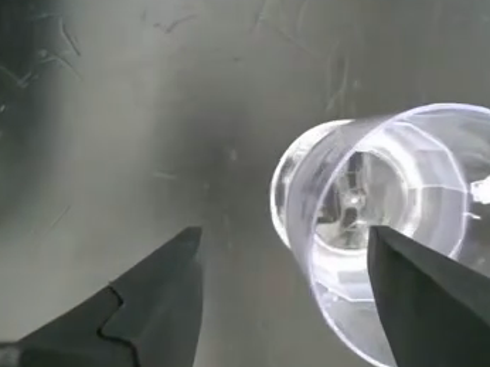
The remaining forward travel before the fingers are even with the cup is 7.6 centimetres.
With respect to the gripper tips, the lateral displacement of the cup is 6.6 centimetres right.
